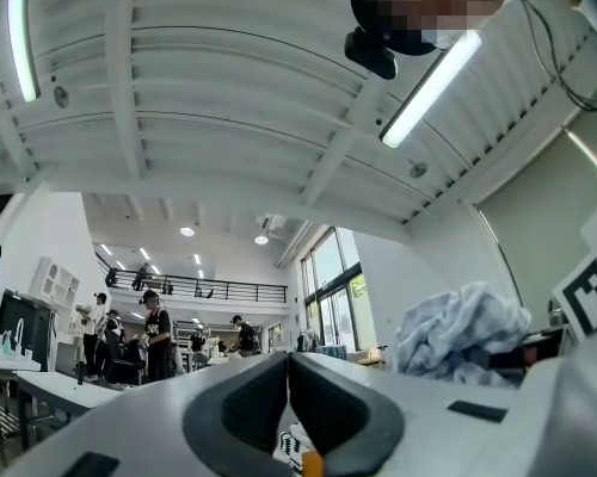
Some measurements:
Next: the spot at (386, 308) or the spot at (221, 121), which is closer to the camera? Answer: The spot at (221, 121)
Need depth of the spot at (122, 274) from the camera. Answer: Approximately 521 centimetres
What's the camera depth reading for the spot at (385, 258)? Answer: Approximately 340 centimetres
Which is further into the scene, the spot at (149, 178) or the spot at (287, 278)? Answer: The spot at (287, 278)
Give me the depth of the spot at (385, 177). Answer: Approximately 215 centimetres
